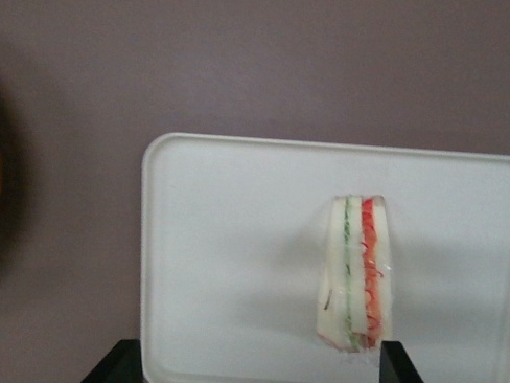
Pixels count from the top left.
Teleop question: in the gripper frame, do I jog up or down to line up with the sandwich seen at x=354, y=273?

Down

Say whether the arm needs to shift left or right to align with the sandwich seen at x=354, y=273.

Right

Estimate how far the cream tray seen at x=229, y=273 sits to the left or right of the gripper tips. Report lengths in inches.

Left by 2.0 in

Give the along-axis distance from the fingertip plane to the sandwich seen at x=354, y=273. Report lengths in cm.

17.1 cm

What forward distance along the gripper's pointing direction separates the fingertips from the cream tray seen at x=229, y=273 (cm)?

23.5 cm

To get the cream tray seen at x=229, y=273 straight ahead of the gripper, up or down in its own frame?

Down

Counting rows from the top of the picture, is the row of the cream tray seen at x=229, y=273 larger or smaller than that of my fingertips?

Smaller

